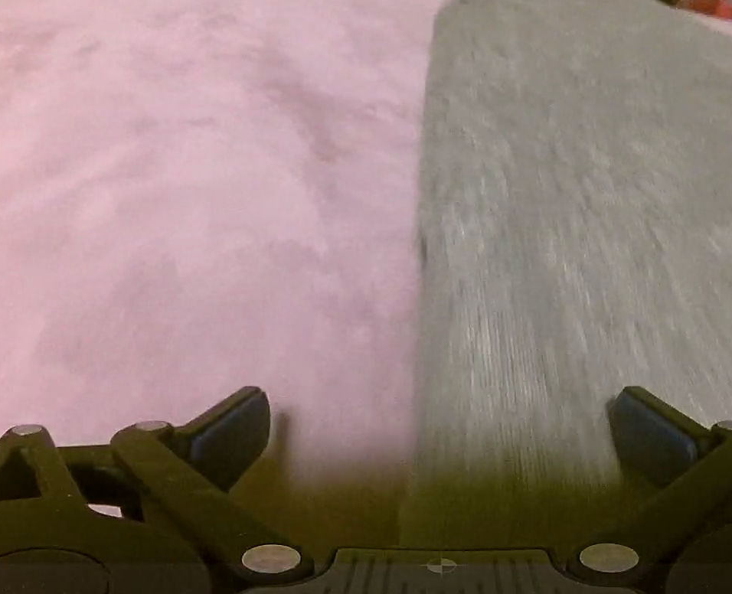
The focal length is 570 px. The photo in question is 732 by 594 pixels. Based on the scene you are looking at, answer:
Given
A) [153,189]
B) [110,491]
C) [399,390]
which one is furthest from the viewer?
[153,189]

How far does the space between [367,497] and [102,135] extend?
214mm

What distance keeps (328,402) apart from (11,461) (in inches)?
4.27

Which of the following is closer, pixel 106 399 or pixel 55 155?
pixel 106 399

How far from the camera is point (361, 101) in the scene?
270mm

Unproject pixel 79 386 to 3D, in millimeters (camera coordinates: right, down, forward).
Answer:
(-105, 33, 189)

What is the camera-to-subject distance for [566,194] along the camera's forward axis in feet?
0.625

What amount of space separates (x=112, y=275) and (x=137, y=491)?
0.491ft

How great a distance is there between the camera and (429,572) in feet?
0.204

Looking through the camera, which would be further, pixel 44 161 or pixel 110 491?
pixel 44 161

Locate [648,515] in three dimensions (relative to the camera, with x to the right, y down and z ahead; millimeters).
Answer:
(38, 31, 70)

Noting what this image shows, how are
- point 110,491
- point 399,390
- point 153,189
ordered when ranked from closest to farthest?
point 110,491, point 399,390, point 153,189

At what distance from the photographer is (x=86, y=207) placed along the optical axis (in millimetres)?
237

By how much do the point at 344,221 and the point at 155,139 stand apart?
0.107 meters

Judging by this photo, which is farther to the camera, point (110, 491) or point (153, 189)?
point (153, 189)

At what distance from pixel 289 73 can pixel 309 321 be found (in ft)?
0.486

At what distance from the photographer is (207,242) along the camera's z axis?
225mm

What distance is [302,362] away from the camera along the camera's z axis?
190 mm

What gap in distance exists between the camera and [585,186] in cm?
18.9

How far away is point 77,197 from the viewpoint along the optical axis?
240 mm

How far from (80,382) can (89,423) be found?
1.7 centimetres

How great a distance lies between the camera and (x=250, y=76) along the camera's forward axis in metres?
0.279

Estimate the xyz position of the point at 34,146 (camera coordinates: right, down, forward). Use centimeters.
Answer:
(-17.4, -7.3, 25.4)
